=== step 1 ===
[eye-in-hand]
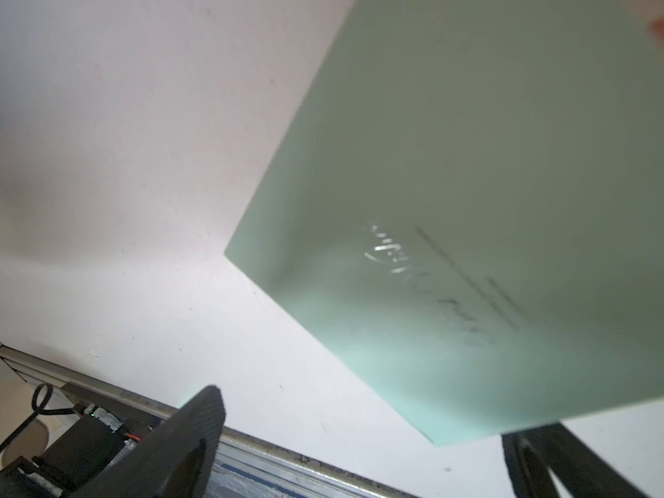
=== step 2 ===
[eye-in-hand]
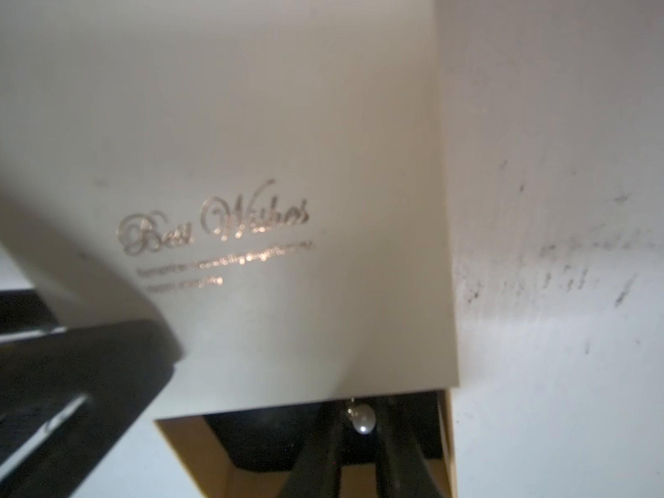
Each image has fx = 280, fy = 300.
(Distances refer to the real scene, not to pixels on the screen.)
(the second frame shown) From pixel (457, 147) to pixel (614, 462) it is 6.6 in.
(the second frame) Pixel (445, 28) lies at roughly 2.6 in from the camera.
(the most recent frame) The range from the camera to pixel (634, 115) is 2.7 in.
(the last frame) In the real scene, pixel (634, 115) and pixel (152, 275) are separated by 5.0 in, point to point.
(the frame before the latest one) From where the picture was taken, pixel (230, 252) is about 5.1 in away.
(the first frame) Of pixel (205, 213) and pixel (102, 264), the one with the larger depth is pixel (102, 264).
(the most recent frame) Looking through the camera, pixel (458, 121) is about 2.9 in away.
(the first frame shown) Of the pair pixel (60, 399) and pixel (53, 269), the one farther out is pixel (60, 399).
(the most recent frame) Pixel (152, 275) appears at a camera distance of 2.5 in.
